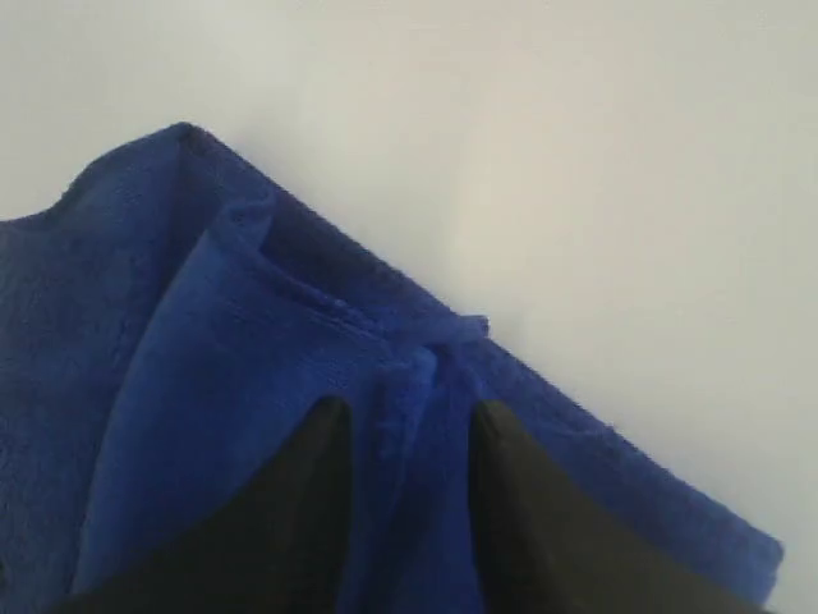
### is it lined up with the plush towel near (183, 307) within 38mm or not
nope

### Would the hand remain short of the plush towel near (183, 307) following a 10mm forward move along its axis?
yep

